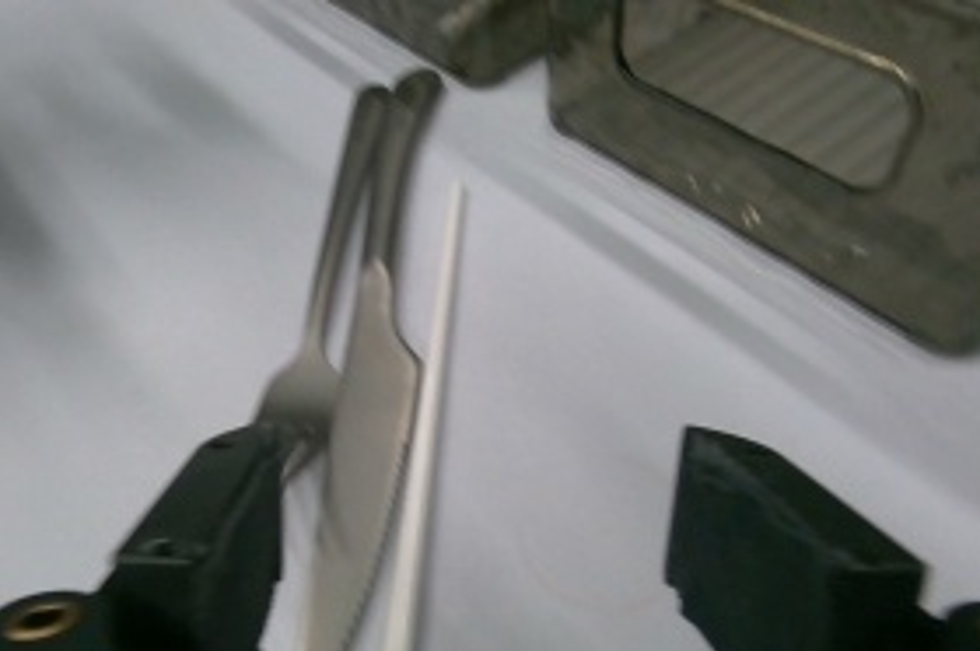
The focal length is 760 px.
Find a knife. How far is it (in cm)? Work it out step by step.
Position in the image: (369, 428)
Edge pixels: (341, 395), (410, 406)
Apparent size = sqrt((410 - 341)^2 + (406 - 395)^2) = 70 px
Actual size ≈ 1.9 cm
Distance = focal length * actual size / apparent size = 760 * 1.9 / 70 = 20.6 cm
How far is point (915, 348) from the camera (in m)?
0.186
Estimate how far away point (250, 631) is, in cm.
8.2
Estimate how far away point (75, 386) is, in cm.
22.6
